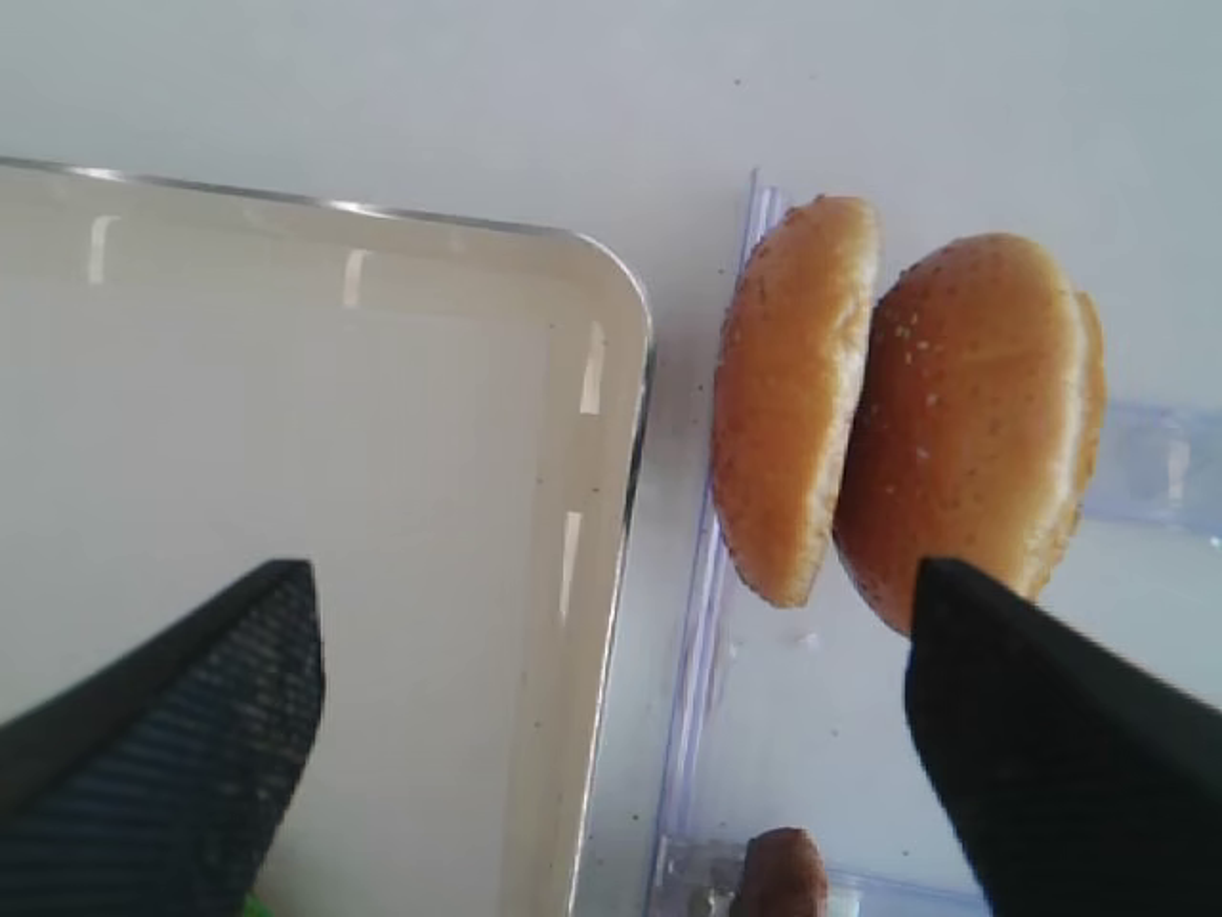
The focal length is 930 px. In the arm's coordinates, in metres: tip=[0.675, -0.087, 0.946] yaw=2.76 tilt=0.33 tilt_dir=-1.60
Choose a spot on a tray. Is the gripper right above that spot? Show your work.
Tray: pixel (388, 396)
Going straight down, the gripper lands at: (671, 480)
Gap right in the picture: about -0.084 m
Gap up in the picture: about 0.023 m
Picture right, in the arm's axes = (cos(yaw), sin(yaw)) = (cos(2.76), sin(2.76)) = (-0.928, 0.372)
Picture up, in the arm's axes = (-sin(yaw), cos(yaw)) = (-0.372, -0.928)
Move = gap right * picture right + gap up * picture up = -0.084 * (-0.928, 0.372) + 0.023 * (-0.372, -0.928) = (0.069, -0.053) m
Target = tip + move = (0.675, -0.087) + (0.069, -0.053) = (0.744, -0.140) m
Distance to move = sqrt(0.069^2 + (-0.053)^2) = 0.087 m
Lined up (within 0.02 m)? 0.087 >= 0.02, so no
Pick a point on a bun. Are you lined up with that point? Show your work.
Bun: pixel (787, 383)
Going straight down, the gripper lands at: (671, 480)
Gap right in the picture: about 0.027 m
Gap up in the picture: about 0.030 m
Picture right, in the arm's axes = (cos(yaw), sin(yaw)) = (cos(2.76), sin(2.76)) = (-0.928, 0.372)
Picture up, in the arm's axes = (-sin(yaw), cos(yaw)) = (-0.372, -0.928)
Move = gap right * picture right + gap up * picture up = 0.027 * (-0.928, 0.372) + 0.030 * (-0.372, -0.928) = (-0.036, -0.018) m
Target = tip + move = (0.675, -0.087) + (-0.036, -0.018) = (0.639, -0.105) m
Distance to move = sqrt((-0.036)^2 + (-0.018)^2) = 0.040 m
Lined up (within 0.02 m)? 0.040 >= 0.02, so no
